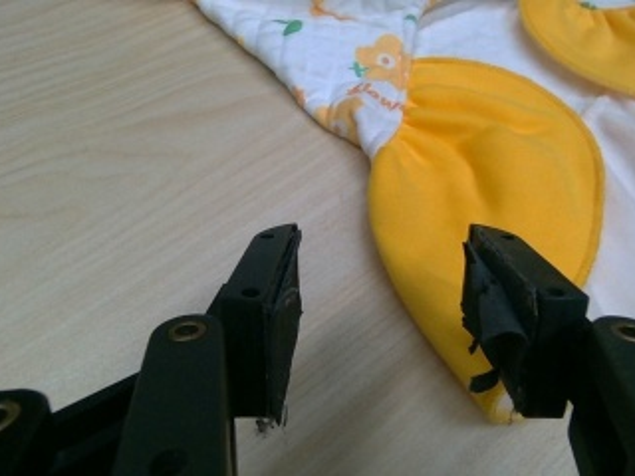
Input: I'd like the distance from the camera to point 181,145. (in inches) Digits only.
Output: 6
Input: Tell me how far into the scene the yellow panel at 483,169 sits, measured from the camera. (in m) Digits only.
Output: 0.15
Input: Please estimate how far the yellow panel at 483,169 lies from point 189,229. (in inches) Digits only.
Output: 4
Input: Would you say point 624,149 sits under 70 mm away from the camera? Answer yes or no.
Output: No
